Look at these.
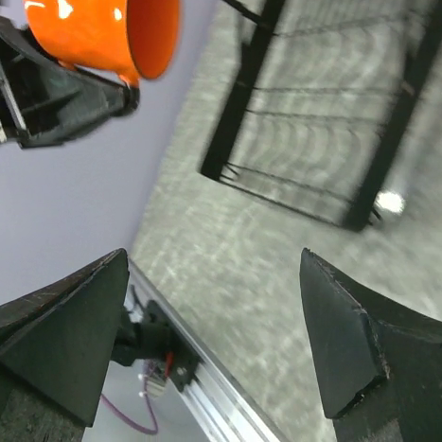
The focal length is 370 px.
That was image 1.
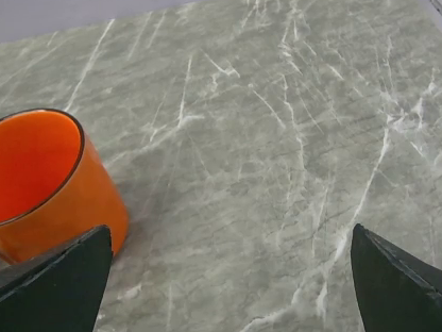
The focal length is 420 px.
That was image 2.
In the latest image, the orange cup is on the left.
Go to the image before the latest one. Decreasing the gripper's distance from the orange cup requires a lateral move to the left.
